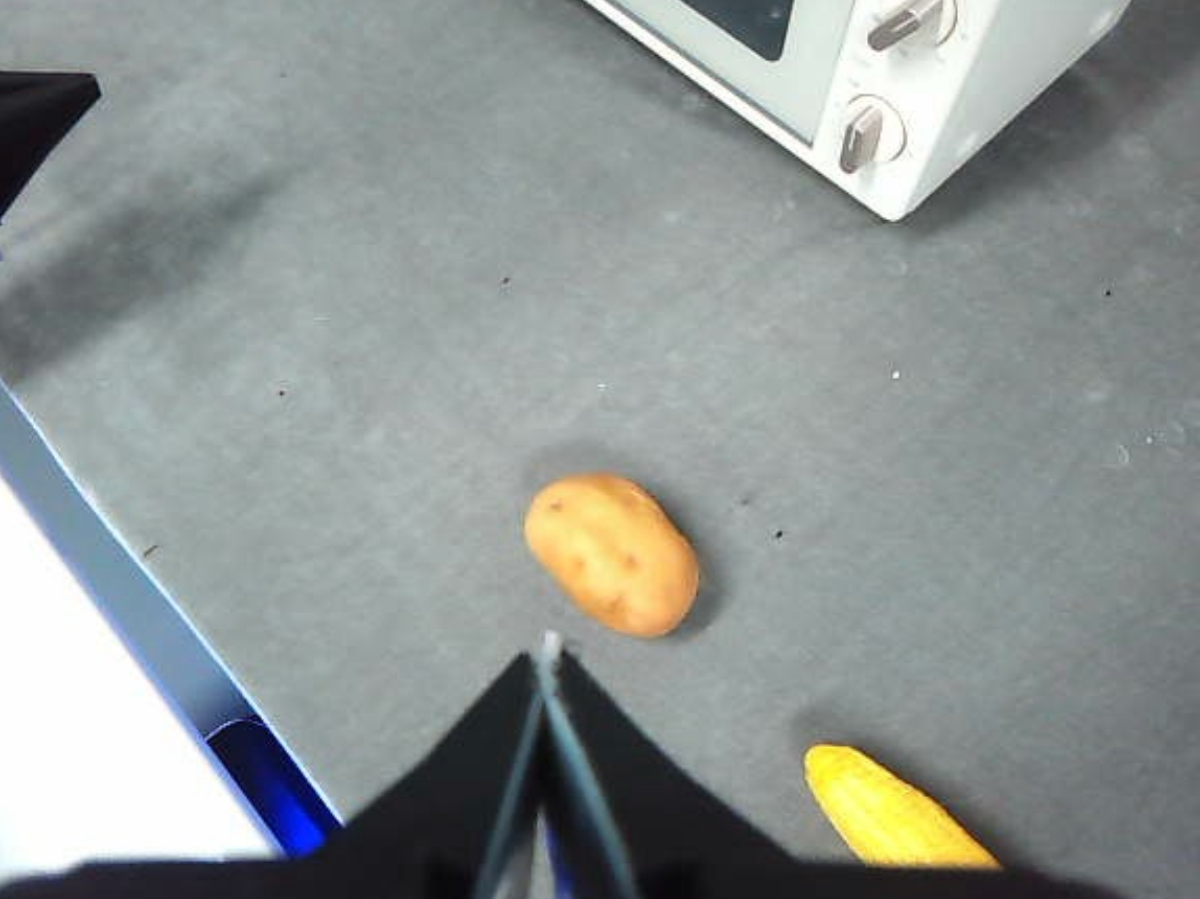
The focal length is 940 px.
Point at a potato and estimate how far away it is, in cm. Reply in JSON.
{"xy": [598, 532], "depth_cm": 43.5}
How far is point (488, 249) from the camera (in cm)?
55.7
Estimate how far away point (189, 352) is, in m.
0.539
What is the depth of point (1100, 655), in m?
0.458
